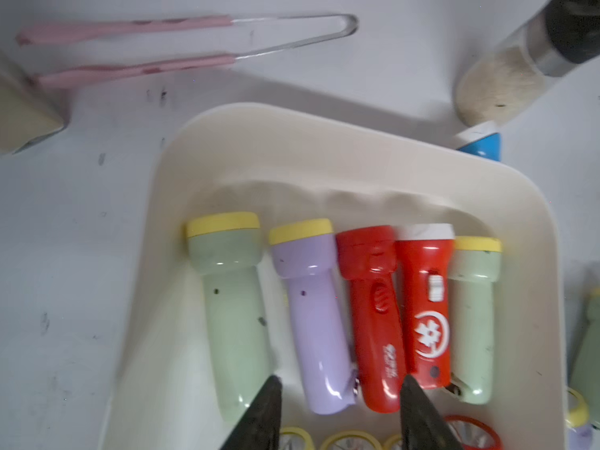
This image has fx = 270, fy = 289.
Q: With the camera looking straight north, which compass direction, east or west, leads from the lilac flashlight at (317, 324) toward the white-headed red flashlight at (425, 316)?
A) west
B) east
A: B
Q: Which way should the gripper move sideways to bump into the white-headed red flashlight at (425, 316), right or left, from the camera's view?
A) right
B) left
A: A
